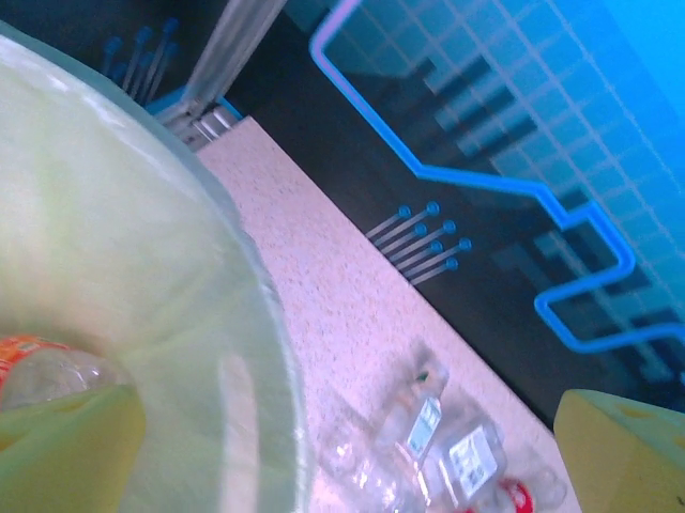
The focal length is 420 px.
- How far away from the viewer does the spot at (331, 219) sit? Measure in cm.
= 63
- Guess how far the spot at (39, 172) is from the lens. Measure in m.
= 0.17
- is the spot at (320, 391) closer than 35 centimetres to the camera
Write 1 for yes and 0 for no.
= 0
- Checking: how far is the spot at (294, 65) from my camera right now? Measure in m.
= 0.54
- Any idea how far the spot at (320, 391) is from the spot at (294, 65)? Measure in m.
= 0.41
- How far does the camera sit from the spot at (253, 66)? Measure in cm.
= 56
